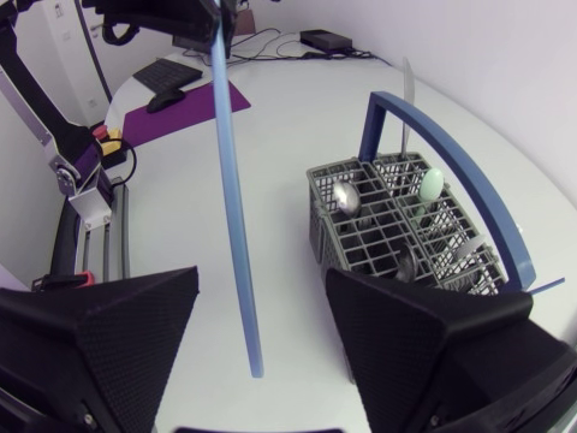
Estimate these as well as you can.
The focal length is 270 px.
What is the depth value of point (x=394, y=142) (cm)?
52.1 centimeters.

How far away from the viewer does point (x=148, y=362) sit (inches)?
2.5 inches.

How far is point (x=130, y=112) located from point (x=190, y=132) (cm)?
32.4 centimeters.

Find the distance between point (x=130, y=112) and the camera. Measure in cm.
71.1 centimeters.

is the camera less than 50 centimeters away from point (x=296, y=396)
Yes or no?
Yes.

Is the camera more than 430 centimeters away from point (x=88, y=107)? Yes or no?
No.

